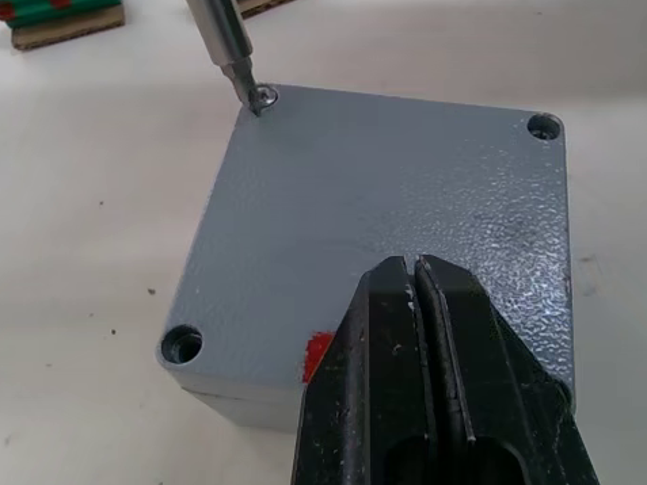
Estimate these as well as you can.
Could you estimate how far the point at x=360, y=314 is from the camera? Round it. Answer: 8 cm.
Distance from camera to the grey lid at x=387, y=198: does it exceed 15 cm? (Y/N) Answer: N.
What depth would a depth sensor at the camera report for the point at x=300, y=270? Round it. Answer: 11 cm.
